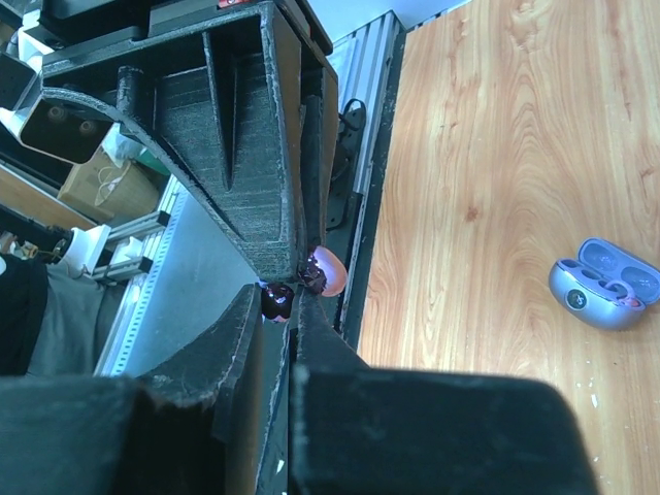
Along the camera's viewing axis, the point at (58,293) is 34.2 inches out.
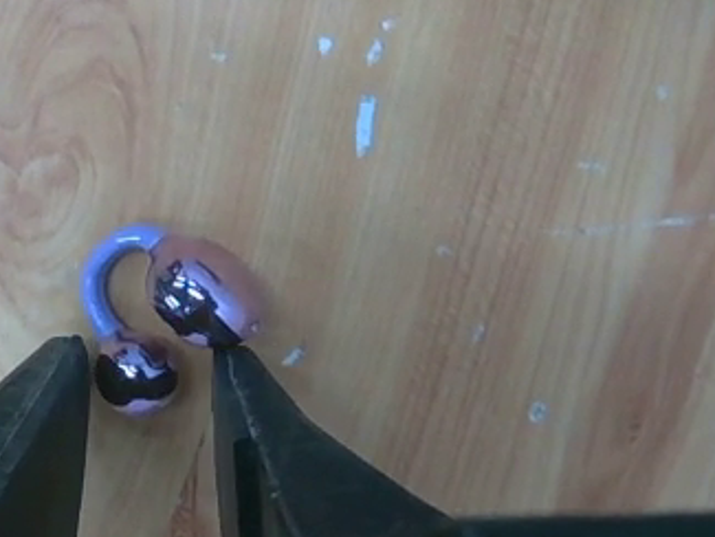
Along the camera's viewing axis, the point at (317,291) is 5.9 inches out.
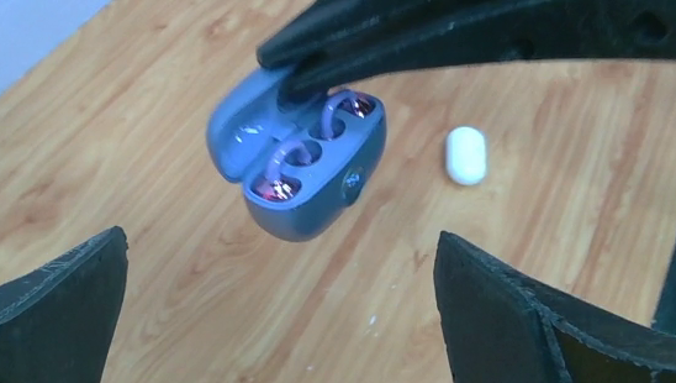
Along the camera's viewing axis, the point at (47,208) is 20.3 inches out.
